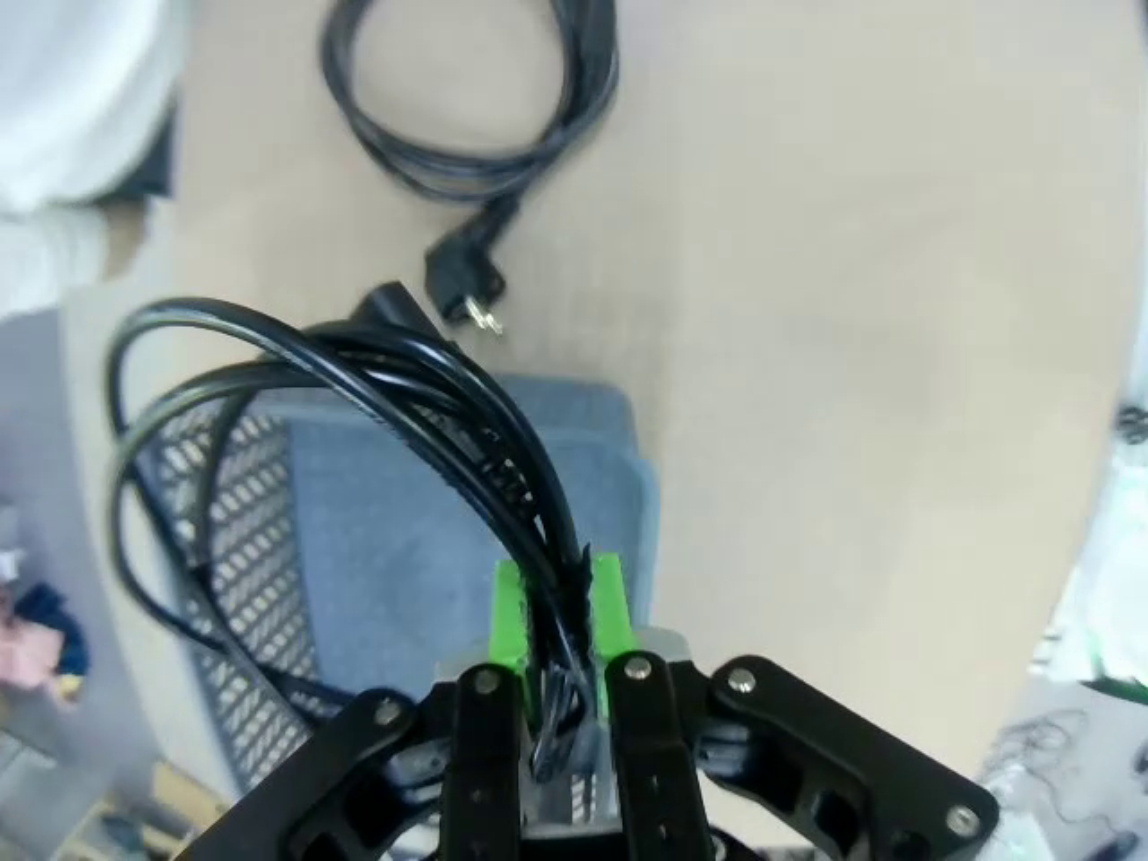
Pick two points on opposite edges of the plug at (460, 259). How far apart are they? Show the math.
Real size ≈ 3.4 cm
Endpoints: (425, 256), (493, 263)
Size in pixels = √((493 - 425)² + (263 - 256)²) = 68 px
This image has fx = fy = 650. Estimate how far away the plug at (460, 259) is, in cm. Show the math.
Depth = focal length × real size / size in pixels = 650 × 3.4 / 68 = 32.5 cm
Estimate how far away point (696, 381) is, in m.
0.336
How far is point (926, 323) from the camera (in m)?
0.311
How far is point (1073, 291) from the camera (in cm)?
29.3
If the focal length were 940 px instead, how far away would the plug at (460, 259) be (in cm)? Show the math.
Depth = focal length × real size / size in pixels = 940 × 3.4 / 68 = 47.0 cm
